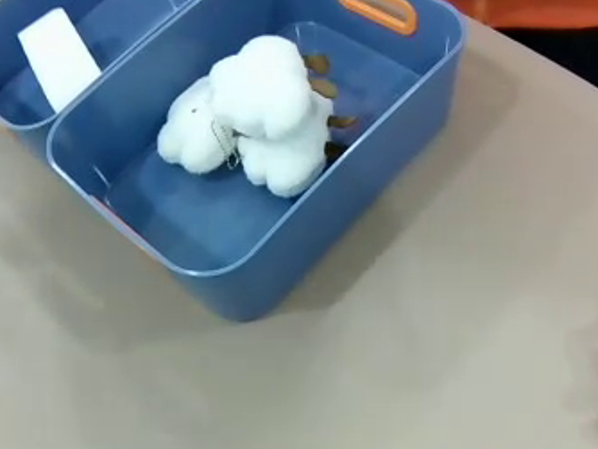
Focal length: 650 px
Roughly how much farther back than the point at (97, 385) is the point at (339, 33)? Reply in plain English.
That's about 12.3 centimeters.
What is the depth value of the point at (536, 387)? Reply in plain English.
The camera is 40.2 centimeters from the point at (536, 387).
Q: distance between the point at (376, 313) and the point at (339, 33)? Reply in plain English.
~26.9 centimeters
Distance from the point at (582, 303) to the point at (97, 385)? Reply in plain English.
That's roughly 35.6 centimeters.
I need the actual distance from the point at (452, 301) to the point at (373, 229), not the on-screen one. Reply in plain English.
My estimate is 8.0 centimeters.
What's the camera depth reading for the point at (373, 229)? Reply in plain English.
Estimated at 47.9 centimeters.
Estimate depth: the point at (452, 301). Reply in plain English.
The depth is 44.2 centimeters.
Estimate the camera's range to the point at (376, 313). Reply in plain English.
The camera is 44.5 centimeters from the point at (376, 313).
